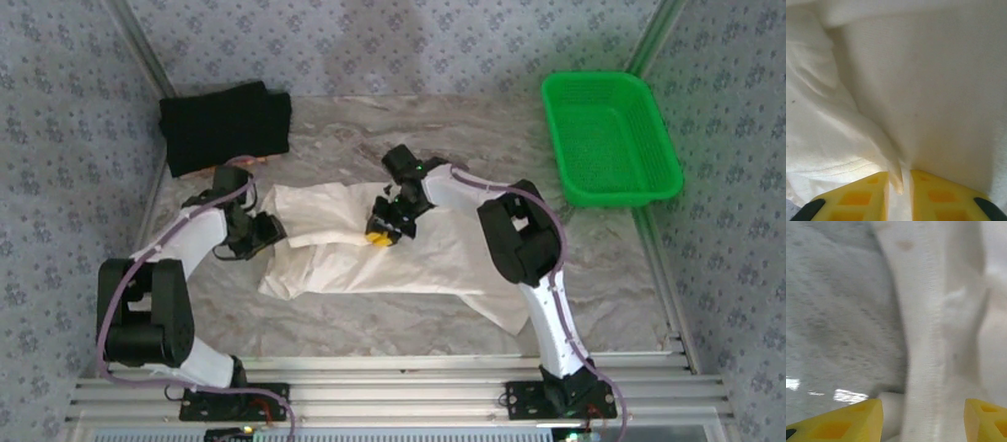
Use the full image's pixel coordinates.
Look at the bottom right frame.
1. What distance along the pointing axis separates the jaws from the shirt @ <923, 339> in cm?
4.6
